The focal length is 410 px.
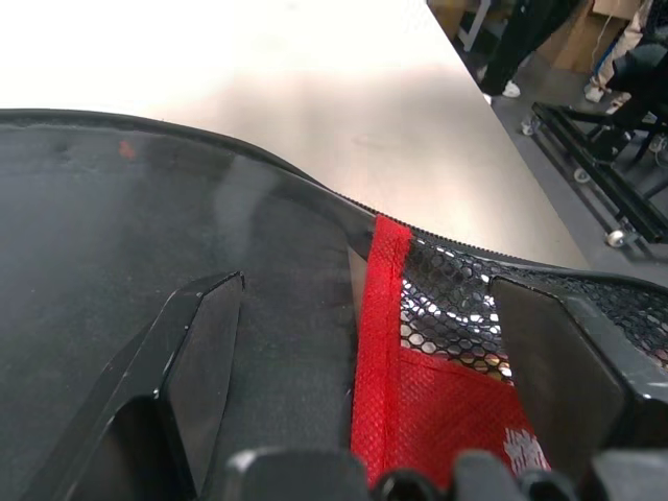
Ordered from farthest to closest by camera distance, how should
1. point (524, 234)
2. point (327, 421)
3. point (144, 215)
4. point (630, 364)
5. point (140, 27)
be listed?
point (140, 27) → point (524, 234) → point (144, 215) → point (327, 421) → point (630, 364)

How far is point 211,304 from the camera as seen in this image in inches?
3.12

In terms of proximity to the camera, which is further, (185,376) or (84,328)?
(84,328)

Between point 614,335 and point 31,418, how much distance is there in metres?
0.12

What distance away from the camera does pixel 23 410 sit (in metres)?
0.09

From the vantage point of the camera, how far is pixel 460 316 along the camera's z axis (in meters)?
0.11

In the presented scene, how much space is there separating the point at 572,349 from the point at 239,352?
0.07 metres

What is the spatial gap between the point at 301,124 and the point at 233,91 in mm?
45

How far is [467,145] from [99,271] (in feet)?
0.63

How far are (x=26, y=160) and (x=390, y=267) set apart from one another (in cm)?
13.0

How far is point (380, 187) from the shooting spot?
189 millimetres

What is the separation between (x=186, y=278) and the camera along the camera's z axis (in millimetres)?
117

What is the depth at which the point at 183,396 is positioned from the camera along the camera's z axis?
0.06 metres

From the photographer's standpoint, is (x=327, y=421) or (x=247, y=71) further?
(x=247, y=71)

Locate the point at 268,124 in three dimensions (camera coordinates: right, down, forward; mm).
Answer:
(-32, -62, 208)

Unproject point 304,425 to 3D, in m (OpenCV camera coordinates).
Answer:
(-0.006, 0.040, 0.093)

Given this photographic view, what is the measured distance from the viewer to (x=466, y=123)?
0.25m

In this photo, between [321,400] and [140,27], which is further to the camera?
[140,27]

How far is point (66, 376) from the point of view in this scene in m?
0.10

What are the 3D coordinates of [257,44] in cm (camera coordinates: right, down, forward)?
(-4.9, -13.5, 27.3)

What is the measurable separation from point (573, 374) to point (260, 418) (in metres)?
0.06

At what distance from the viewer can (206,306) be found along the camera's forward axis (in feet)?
0.25

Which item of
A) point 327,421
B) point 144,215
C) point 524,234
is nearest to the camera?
point 327,421
